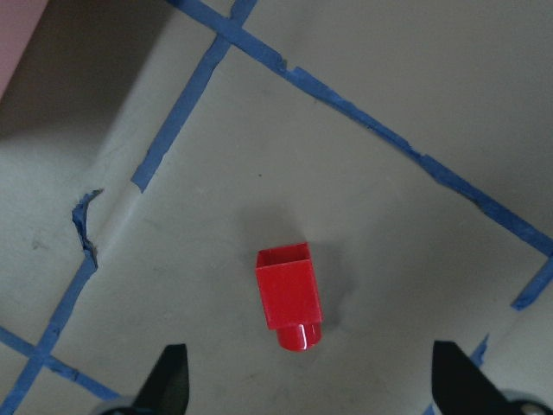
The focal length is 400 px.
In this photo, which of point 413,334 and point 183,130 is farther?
point 413,334

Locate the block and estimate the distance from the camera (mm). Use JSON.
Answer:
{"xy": [289, 295], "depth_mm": 217}

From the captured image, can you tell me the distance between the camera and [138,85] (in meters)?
0.23

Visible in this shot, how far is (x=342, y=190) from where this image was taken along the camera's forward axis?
0.775 feet

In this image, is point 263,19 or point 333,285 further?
point 333,285

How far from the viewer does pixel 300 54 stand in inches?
8.73

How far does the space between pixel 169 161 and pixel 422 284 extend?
6.67 inches

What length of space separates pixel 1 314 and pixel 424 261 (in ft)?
0.89

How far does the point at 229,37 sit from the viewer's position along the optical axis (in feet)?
0.72

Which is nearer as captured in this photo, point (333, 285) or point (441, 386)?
point (441, 386)

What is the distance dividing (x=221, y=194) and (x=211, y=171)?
0.01 m

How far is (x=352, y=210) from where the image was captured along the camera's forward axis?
9.39 inches

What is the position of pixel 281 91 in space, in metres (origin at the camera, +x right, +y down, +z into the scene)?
(0.002, -0.065, 0.226)

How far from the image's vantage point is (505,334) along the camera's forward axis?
0.25 metres

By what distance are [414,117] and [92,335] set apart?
0.24m

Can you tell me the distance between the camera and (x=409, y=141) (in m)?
0.23

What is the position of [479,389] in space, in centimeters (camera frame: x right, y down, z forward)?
(5.6, 5.1, 11.2)

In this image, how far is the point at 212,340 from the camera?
0.845 feet
